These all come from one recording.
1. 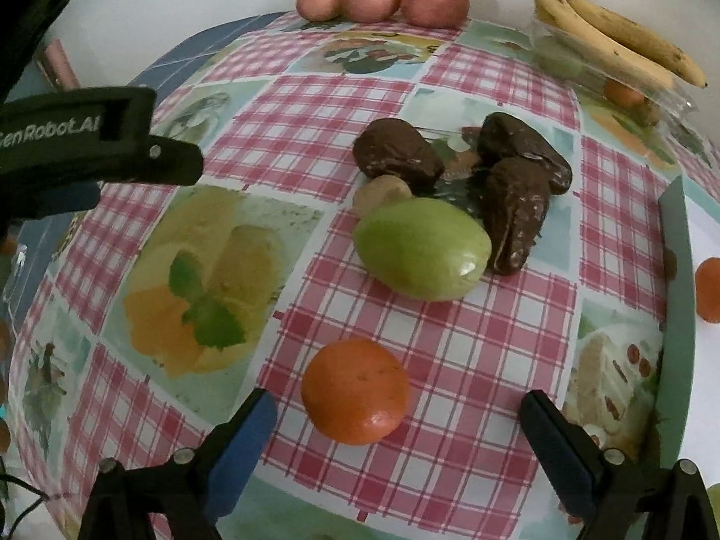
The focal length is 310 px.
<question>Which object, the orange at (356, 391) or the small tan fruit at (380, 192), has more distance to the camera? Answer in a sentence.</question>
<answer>The more distant is the small tan fruit.</answer>
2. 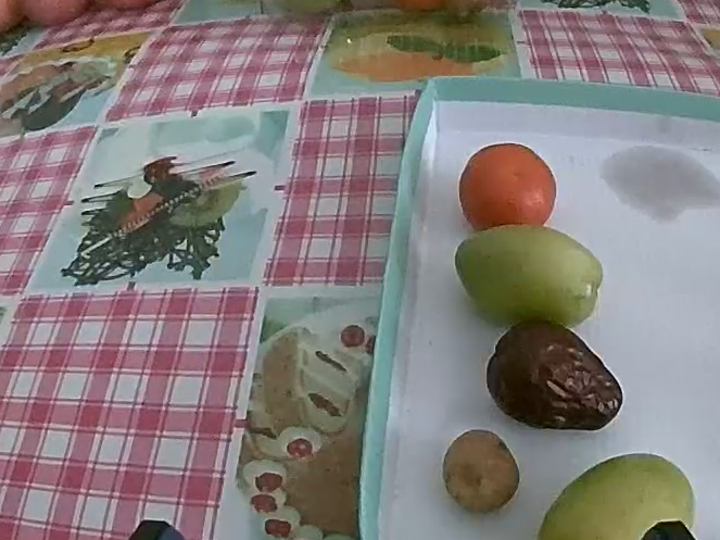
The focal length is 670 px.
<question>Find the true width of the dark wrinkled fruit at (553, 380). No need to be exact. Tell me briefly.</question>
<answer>About 44 millimetres.</answer>
